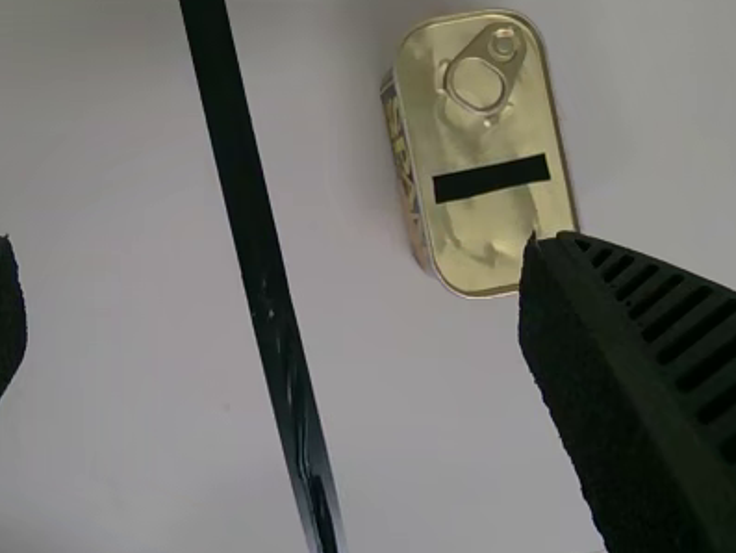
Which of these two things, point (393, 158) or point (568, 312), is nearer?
point (568, 312)

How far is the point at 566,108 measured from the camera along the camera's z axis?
0.310m

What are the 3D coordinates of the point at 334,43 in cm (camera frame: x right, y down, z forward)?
(-1.4, -9.7, 29.7)

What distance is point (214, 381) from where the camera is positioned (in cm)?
30.4

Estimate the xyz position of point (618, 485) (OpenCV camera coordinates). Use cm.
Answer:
(2.8, 2.3, 8.5)

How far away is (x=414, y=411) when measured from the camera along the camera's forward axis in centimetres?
31.4

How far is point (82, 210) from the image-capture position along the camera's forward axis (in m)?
0.291

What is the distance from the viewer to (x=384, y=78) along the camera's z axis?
29.0cm

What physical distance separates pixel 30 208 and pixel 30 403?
8.0 cm

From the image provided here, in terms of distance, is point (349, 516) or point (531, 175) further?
point (349, 516)

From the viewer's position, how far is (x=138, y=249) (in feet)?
0.969

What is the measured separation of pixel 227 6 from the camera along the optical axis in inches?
11.43

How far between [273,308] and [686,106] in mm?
197

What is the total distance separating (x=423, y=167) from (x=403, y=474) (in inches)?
5.28

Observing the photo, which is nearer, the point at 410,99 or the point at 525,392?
the point at 410,99

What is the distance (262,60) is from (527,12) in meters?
0.114

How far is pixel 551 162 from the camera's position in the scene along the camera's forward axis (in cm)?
26.5

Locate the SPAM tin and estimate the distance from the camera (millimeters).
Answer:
(490, 153), 262 millimeters
